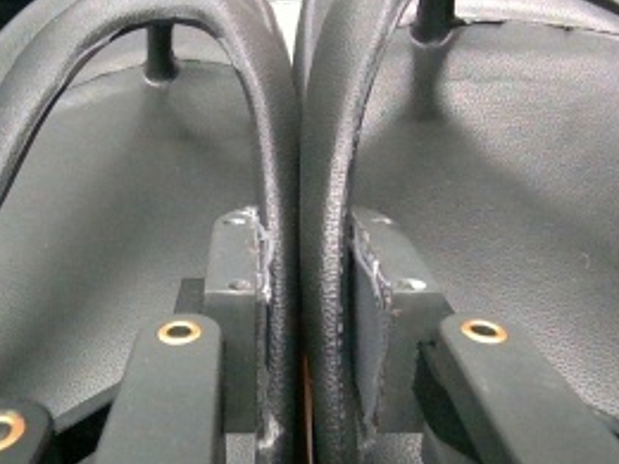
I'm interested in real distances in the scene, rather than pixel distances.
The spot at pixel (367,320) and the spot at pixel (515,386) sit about 28 millimetres from each other.
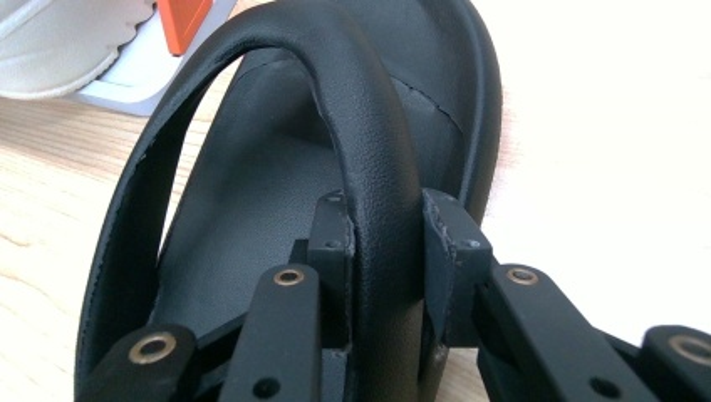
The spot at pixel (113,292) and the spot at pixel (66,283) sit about 59 millimetres from each other.
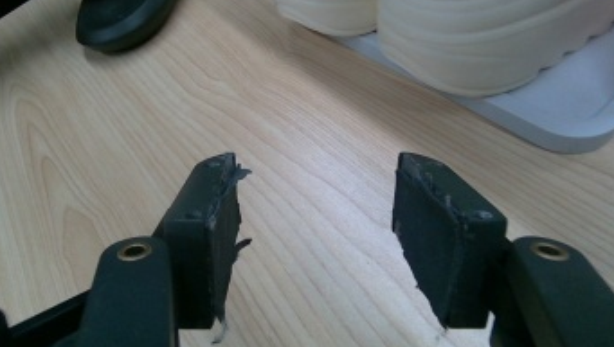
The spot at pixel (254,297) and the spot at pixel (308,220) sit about 45 millimetres from each other.
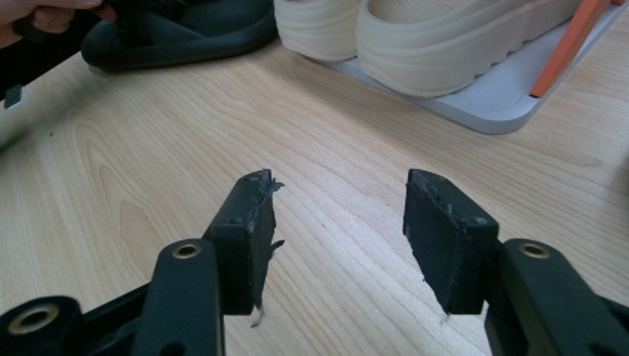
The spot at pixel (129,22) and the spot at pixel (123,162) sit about 169 millimetres from each other.
